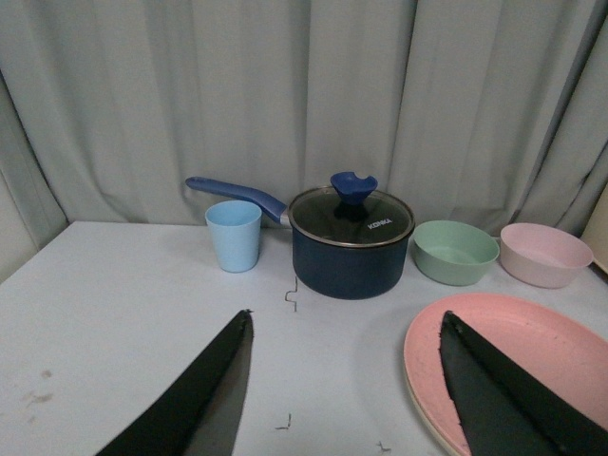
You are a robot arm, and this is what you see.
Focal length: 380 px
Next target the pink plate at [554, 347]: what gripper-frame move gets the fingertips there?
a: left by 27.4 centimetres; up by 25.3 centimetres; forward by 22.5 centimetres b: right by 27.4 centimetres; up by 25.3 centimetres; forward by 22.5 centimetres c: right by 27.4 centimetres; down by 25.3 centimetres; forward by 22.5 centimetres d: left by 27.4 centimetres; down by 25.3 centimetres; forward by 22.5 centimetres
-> c
